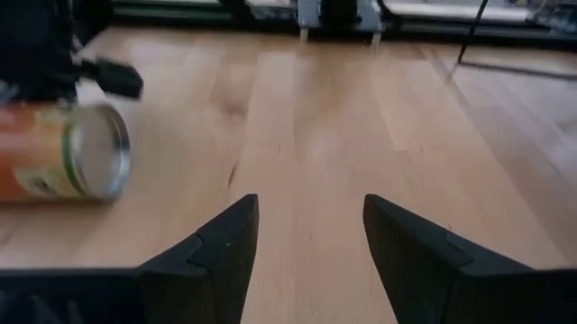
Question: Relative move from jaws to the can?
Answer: left: 148 millimeters; up: 4 millimeters; forward: 76 millimeters

